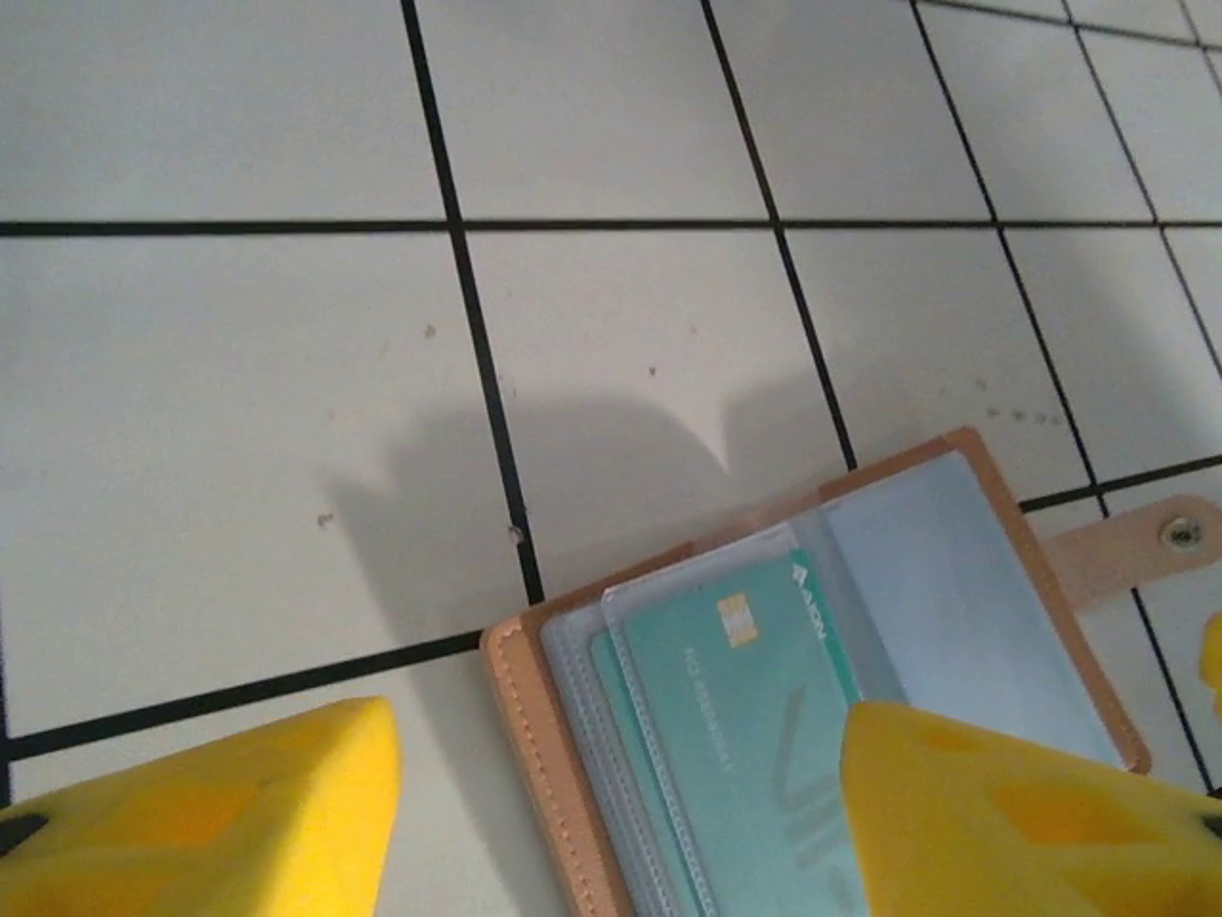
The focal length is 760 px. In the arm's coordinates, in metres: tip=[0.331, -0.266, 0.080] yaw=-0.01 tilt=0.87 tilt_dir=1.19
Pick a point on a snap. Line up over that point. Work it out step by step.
Snap: pixel (1184, 528)
Going straight down, the gripper lands at: (477, 730)
Offset right in the image: about 0.194 m
Offset up in the image: about 0.055 m
Image right, in the arm's axes = (cos(yaw), sin(yaw)) = (cos(-0.01), sin(-0.01)) = (1.000, -0.010)
Image up, in the arm's axes = (-sin(yaw), cos(yaw)) = (0.010, 1.000)
Move = offset right * image right + offset up * image up = 0.194 * (1.000, -0.010) + 0.055 * (0.010, 1.000) = (0.195, 0.053) m
New position = tip + move = (0.331, -0.266) + (0.195, 0.053) = (0.526, -0.213) m
Distance to move = sqrt(0.195^2 + 0.053^2) = 0.202 m
Lined up already (within 0.02 m)? 0.202 >= 0.02, so no
